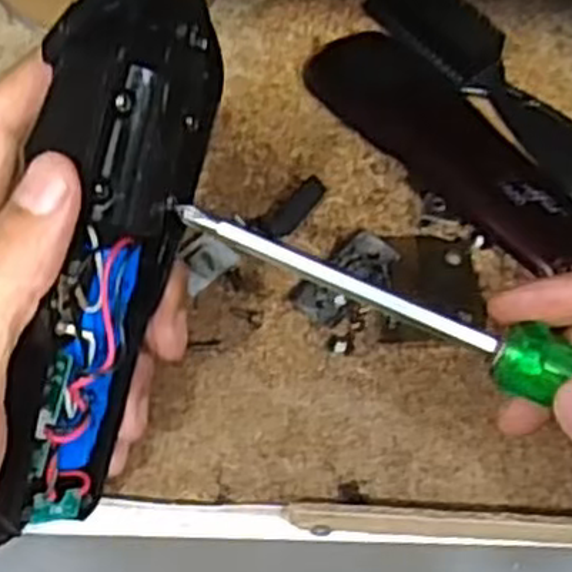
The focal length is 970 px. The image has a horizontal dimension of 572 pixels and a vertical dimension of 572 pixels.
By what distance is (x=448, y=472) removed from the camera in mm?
312

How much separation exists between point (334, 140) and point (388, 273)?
0.068 meters

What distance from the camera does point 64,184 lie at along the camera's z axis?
0.242 metres

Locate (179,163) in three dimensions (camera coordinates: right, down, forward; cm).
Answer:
(-3.0, -3.4, 27.8)

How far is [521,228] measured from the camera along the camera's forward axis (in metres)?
0.346

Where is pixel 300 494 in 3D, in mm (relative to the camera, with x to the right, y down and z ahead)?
(5, 67, 306)

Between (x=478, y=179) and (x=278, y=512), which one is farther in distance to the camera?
(x=478, y=179)

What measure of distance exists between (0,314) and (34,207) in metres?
0.028

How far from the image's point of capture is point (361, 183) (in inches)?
14.76

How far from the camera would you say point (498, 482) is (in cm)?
31.0

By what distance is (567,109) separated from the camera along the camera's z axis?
39.5 centimetres

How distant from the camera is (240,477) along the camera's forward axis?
310mm

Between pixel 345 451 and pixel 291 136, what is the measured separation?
135 millimetres

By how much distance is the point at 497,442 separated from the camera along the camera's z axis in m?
0.318

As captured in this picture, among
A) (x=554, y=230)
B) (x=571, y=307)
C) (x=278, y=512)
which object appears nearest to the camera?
(x=571, y=307)

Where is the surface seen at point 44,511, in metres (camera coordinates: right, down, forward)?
(-0.071, 0.066, 0.279)

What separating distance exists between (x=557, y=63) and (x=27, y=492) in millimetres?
273

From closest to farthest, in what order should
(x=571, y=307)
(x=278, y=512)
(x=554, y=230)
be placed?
(x=571, y=307) → (x=278, y=512) → (x=554, y=230)

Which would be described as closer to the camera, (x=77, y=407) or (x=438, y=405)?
(x=77, y=407)

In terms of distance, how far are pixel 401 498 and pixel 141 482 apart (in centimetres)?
8.4

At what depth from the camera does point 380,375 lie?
0.331 metres

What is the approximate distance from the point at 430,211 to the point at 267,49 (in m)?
0.104
